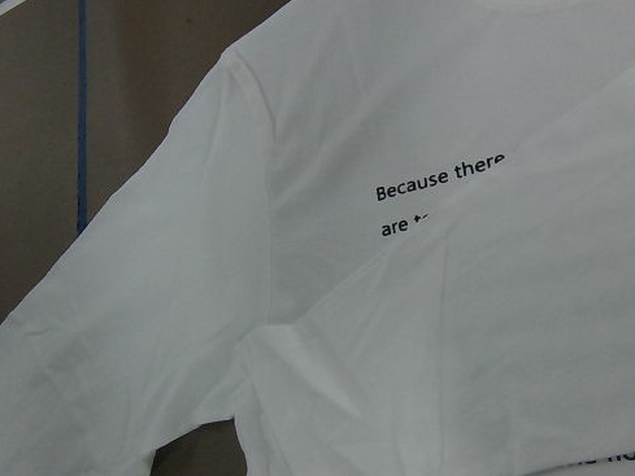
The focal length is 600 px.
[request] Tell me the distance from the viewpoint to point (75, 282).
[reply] around 0.482m
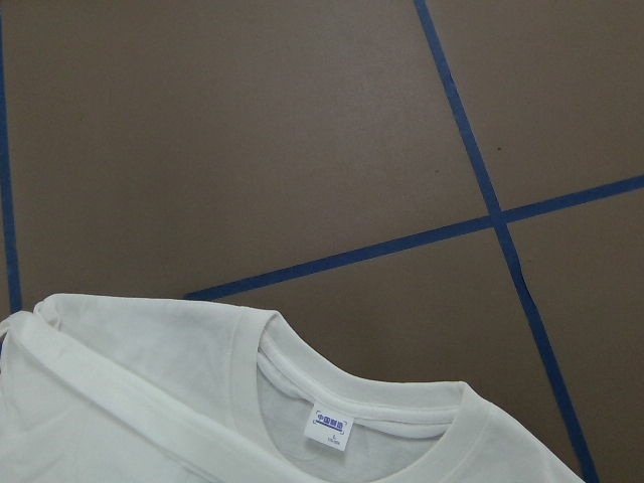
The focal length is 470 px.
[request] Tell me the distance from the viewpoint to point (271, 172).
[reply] around 0.392m
